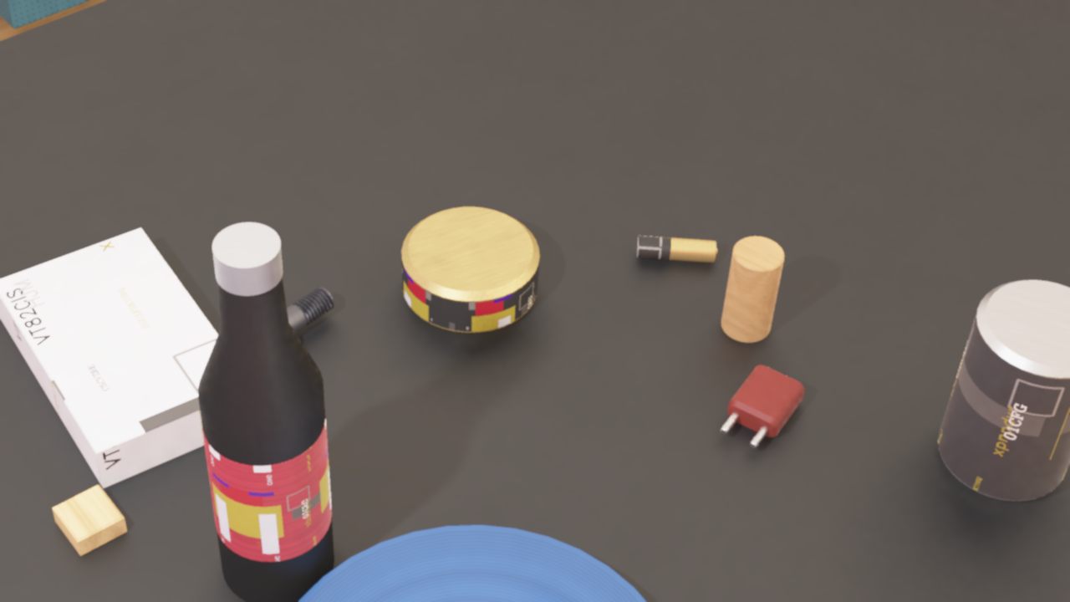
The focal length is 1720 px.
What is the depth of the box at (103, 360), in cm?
99.4
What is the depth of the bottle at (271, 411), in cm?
81.1
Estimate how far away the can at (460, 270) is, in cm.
105.0
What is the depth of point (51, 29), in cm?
126.0
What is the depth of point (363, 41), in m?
1.266
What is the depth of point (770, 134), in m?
1.208
